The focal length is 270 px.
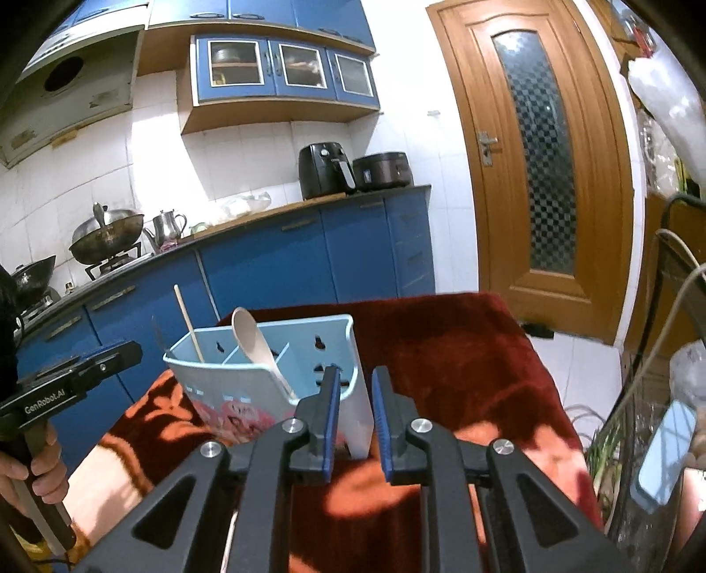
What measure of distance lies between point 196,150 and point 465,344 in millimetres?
1349

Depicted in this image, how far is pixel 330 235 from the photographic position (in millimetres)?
1011

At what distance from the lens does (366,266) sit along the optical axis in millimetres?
1186

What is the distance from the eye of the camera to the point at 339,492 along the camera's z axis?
18.0 centimetres

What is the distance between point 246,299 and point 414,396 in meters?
0.69

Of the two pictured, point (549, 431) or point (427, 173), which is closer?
point (549, 431)

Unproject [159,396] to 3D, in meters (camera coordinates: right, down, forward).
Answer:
(-0.317, 0.149, 0.342)

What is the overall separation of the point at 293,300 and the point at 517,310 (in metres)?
1.17

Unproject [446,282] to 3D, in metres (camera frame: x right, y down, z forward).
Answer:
(0.568, -0.147, 1.595)

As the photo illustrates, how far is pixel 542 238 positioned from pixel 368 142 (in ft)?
3.90

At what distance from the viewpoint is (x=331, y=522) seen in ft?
0.51

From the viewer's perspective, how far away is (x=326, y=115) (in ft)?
4.21

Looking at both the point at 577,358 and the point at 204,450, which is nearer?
the point at 204,450

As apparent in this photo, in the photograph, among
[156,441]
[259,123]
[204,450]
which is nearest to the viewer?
[204,450]

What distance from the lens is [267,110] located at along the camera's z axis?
0.99 meters

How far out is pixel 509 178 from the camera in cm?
106.1

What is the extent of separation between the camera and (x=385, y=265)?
4.177 ft

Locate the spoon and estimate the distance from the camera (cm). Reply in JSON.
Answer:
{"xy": [258, 348], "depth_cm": 20.5}
